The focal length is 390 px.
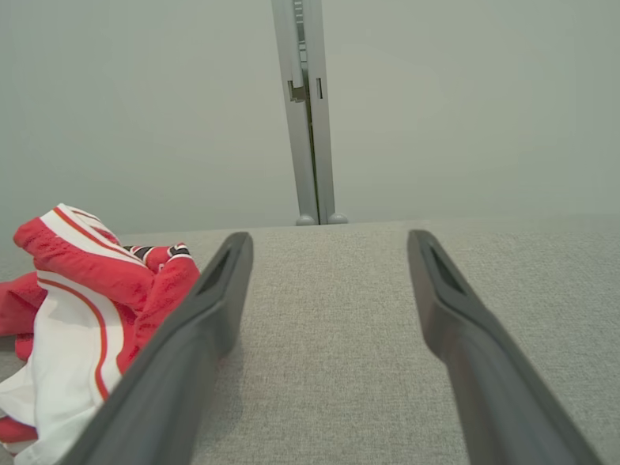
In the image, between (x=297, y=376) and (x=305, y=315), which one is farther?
(x=305, y=315)

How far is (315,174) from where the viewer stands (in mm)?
742

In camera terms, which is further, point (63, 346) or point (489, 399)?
point (63, 346)

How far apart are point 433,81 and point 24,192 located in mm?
843

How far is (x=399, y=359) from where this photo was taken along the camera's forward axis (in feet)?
0.906

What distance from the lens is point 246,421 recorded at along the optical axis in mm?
246

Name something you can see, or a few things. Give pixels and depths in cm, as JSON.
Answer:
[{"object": "garment", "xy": [70, 323], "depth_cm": 26.0}]

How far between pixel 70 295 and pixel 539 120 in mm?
715

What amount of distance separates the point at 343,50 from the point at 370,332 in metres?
0.500

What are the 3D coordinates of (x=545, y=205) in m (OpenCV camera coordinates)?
(0.444, -0.051, 0.721)

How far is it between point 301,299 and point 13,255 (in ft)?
1.275

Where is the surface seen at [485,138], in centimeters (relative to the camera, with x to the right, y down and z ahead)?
(31.2, -16.6, 67.4)

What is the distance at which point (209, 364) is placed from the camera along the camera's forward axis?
0.262 ft

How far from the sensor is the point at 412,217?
76.4 centimetres

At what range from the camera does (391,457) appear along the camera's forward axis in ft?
0.723

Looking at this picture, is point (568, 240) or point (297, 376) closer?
point (297, 376)

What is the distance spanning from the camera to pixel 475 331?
7.7 cm

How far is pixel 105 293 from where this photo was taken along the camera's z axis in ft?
0.780
